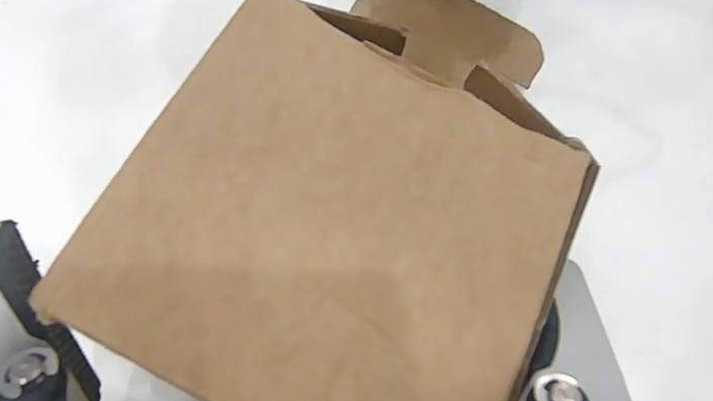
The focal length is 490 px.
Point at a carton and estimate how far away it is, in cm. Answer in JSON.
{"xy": [340, 182], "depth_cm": 9.3}
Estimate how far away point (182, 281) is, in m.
0.084
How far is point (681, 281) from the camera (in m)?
0.183
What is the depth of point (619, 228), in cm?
18.8
